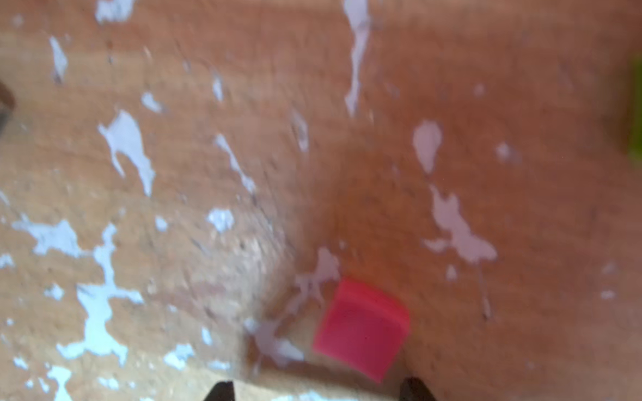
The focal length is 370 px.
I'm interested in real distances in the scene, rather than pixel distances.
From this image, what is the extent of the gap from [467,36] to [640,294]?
2.55 inches

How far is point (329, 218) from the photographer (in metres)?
0.087

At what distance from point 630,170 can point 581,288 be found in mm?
26

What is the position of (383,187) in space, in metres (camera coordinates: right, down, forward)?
(0.014, -0.003, 0.082)

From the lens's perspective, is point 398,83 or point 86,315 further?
point 86,315

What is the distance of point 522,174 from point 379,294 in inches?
1.61

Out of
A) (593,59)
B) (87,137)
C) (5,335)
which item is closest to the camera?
(593,59)

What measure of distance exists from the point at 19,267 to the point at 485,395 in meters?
0.135

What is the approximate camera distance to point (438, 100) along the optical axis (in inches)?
2.94

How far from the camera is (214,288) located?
9.9 centimetres

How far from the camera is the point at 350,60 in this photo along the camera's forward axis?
0.246ft

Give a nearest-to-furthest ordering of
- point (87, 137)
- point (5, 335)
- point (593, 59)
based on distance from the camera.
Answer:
point (593, 59), point (87, 137), point (5, 335)

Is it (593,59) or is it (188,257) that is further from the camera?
(188,257)

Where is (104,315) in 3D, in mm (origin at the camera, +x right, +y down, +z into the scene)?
(-64, 31, 108)

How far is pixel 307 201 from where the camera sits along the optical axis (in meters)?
0.086

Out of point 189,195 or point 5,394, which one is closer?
point 189,195

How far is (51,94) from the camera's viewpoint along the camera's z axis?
0.291 ft

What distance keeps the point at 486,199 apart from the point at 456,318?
0.029m

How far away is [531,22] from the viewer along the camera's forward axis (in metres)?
0.068

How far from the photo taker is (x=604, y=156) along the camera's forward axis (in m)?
0.073

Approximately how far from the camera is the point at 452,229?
0.271 feet

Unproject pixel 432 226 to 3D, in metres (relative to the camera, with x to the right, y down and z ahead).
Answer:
(0.025, 0.005, 0.083)

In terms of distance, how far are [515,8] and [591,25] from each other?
14 millimetres
